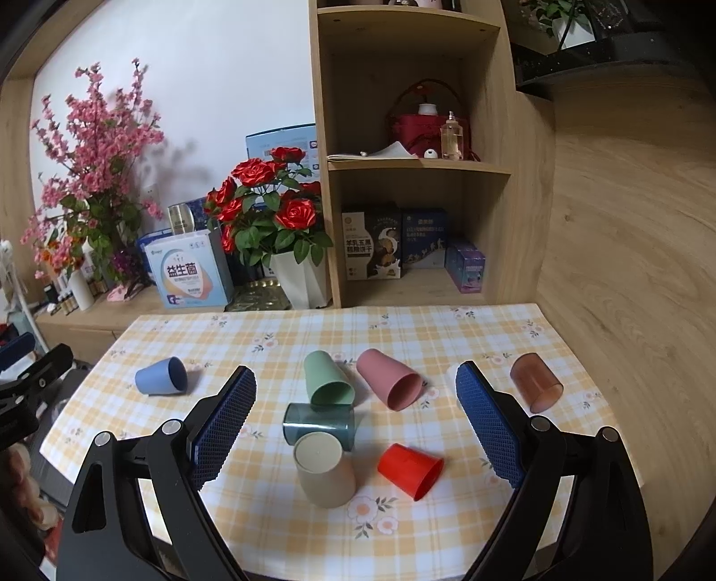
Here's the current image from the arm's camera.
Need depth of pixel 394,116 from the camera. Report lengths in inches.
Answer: 26
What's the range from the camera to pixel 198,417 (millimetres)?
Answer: 77
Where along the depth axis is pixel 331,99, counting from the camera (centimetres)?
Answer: 56
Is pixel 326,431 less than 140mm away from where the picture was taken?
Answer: No.
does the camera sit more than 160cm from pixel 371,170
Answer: No.
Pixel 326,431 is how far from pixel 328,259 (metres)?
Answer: 0.39
